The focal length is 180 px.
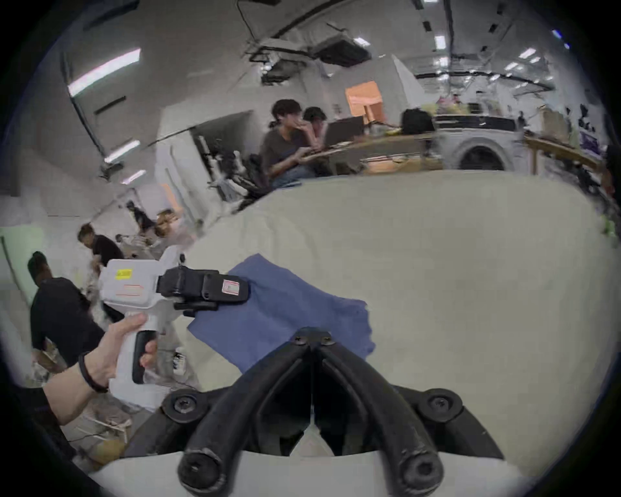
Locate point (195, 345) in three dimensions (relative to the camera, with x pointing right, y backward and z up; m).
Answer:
(-0.251, -0.315, -0.210)

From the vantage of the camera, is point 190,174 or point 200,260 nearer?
point 200,260

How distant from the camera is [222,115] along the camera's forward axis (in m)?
3.372

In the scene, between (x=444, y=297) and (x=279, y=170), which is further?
(x=279, y=170)

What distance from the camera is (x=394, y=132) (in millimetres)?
1006

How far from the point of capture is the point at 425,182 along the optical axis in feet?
2.069

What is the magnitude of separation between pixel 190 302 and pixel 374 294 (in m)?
0.274

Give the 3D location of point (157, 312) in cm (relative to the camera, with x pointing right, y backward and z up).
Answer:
(-19.9, -17.5, -8.2)

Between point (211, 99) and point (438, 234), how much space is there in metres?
5.212

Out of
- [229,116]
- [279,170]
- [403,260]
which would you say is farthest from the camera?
[229,116]

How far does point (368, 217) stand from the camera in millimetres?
514

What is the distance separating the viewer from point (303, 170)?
1.341 m

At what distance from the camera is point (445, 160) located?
0.887m

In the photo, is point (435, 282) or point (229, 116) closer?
point (435, 282)

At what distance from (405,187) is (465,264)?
473 millimetres

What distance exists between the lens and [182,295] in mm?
179

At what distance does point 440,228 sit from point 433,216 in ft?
0.193

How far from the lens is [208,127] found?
3.577 metres

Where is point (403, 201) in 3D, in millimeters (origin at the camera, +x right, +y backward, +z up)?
(301, -532, 151)

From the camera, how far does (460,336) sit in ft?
0.558

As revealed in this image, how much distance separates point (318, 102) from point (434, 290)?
6512mm

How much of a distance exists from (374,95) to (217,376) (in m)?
6.759

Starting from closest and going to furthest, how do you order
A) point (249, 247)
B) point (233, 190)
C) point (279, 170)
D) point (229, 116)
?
point (249, 247)
point (279, 170)
point (233, 190)
point (229, 116)
